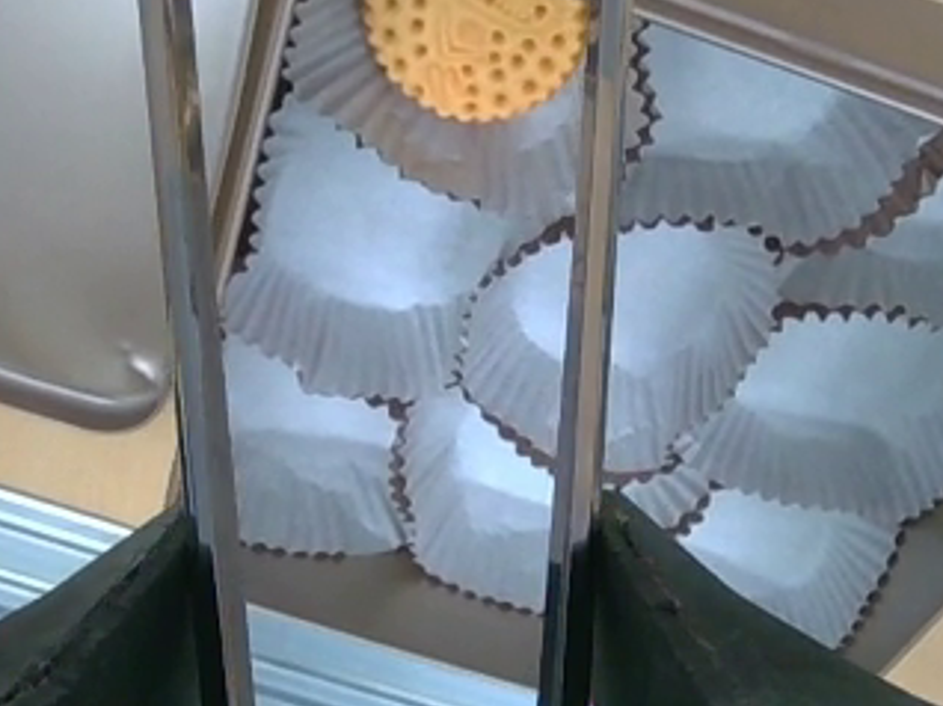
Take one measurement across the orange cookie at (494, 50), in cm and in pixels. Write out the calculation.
Physical span ~ 4.6 cm
Endpoints: (363, 5), (568, 76)
Apparent span = sqrt((568 - 363)**2 + (76 - 5)**2) = 217 px
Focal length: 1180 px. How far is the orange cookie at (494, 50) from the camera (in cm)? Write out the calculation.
Depth = focal length * physical span / apparent span = 1180 * 4.6 / 217 = 25.0 cm
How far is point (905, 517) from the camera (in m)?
0.297
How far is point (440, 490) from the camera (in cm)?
31.2
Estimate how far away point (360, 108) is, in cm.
25.1
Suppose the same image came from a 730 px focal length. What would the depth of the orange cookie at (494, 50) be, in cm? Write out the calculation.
Depth = focal length * physical span / apparent span = 730 * 4.6 / 217 = 15.5 cm
